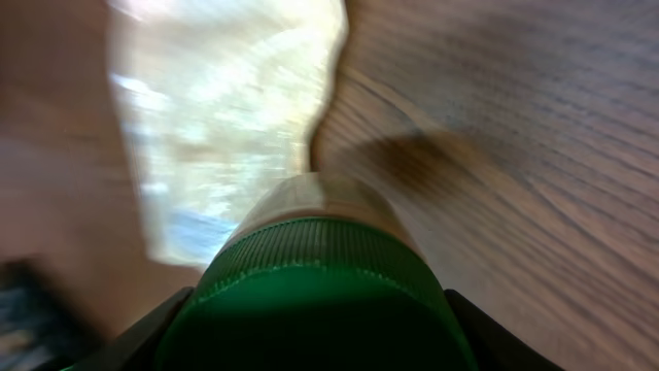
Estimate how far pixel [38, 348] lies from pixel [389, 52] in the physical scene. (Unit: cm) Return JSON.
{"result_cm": 44.5}

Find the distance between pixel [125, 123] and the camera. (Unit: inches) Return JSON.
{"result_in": 10.6}

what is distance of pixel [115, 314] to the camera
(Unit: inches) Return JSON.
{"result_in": 13.6}

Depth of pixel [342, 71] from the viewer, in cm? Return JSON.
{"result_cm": 18.5}

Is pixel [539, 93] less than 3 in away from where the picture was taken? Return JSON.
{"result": false}

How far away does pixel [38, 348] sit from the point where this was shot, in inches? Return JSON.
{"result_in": 13.6}

